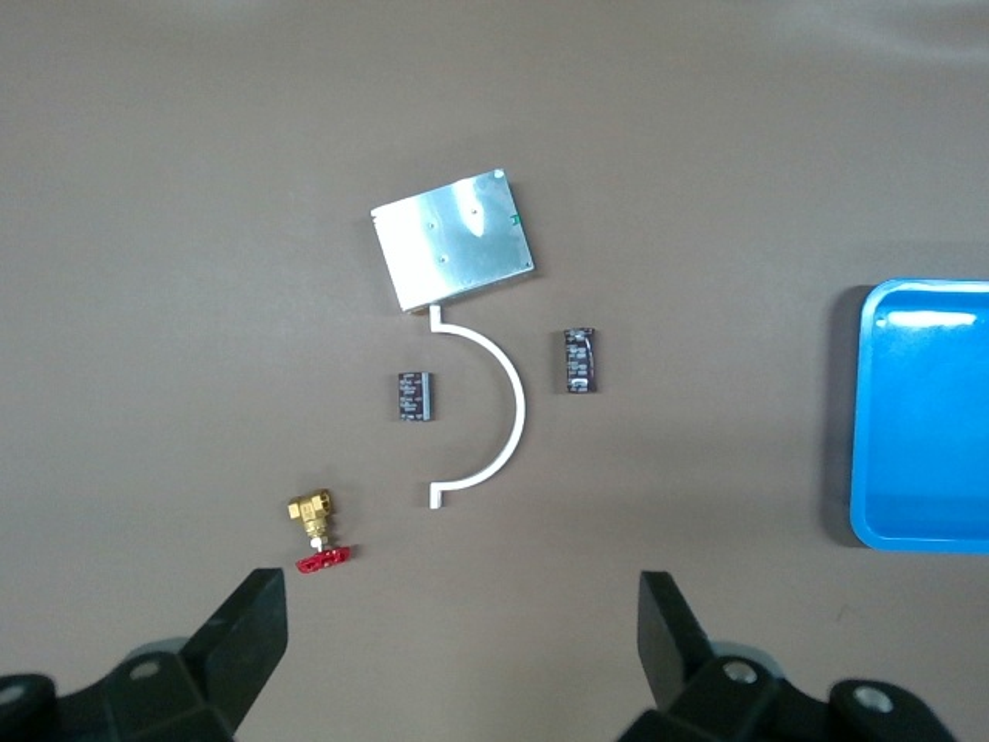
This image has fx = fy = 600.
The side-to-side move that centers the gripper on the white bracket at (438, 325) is 5 cm to the left.
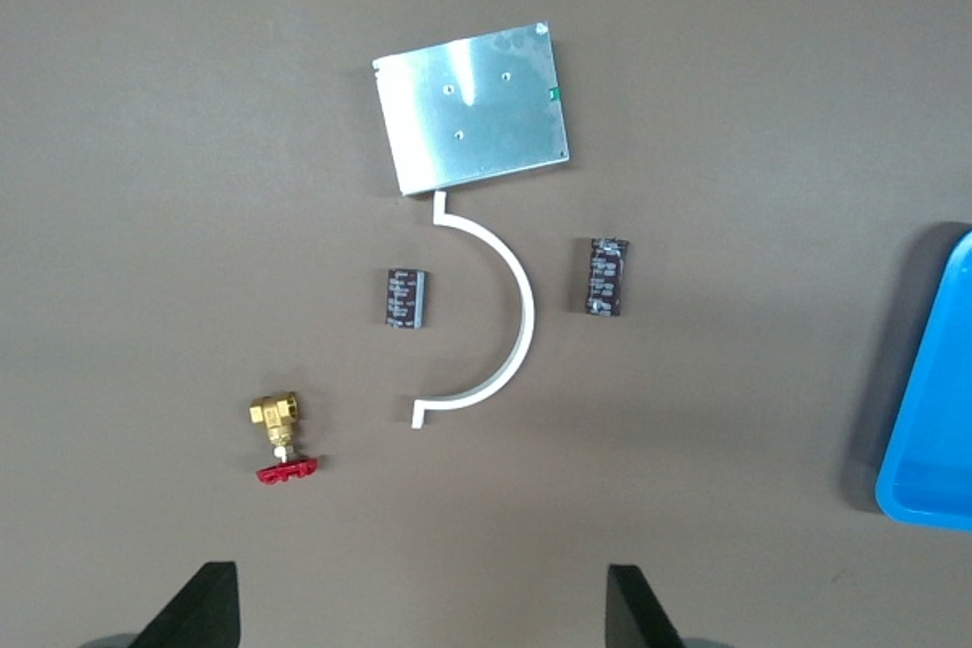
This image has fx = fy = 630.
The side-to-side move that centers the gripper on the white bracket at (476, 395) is 2 cm to the right.
